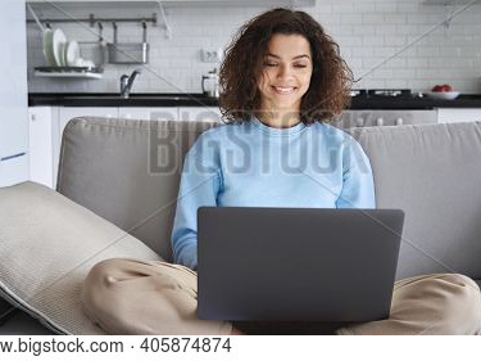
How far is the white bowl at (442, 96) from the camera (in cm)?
421.1
